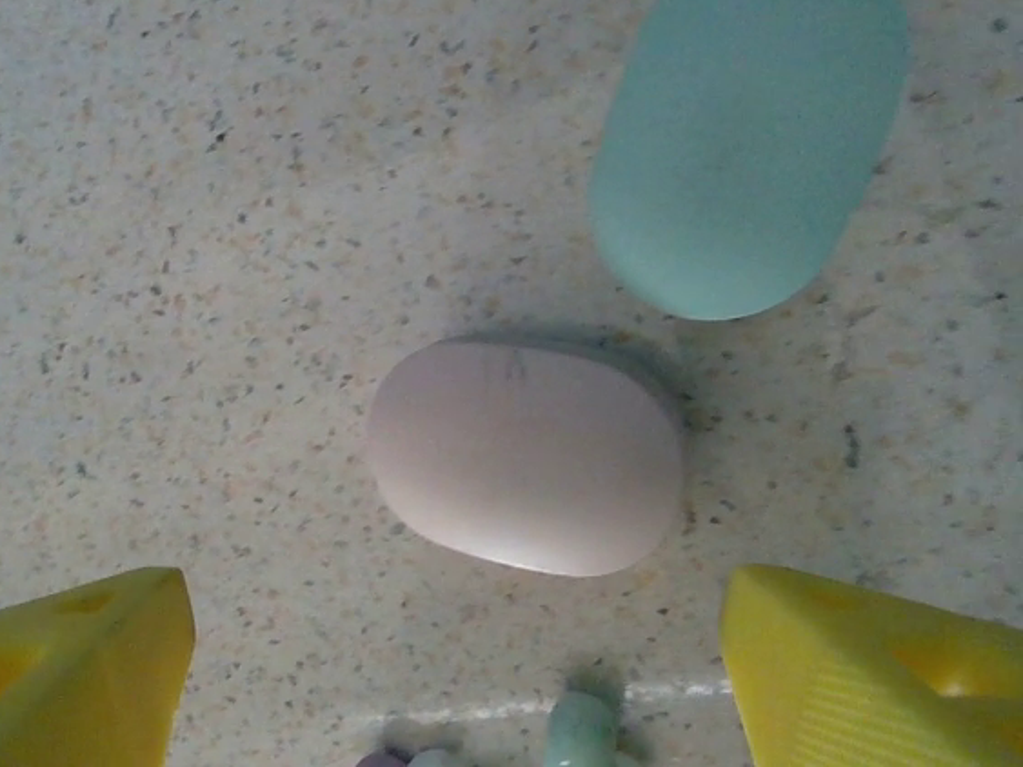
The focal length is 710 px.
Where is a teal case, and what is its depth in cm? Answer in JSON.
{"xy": [749, 126], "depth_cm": 10.6}
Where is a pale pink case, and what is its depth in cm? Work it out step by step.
Location: (524, 455)
Opposite edges: (368, 417), (684, 480)
Size in pixels = sqrt((684 - 368)^2 + (480 - 417)^2) = 322 px
True size: about 6.1 cm
Depth = focal length * true size / size in pixels = 710 * 6.1 / 322 = 13.5 cm
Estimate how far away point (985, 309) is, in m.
0.119
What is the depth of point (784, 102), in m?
0.104
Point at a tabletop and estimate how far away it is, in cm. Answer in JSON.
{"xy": [133, 168], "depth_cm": 18.3}
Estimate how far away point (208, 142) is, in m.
0.173
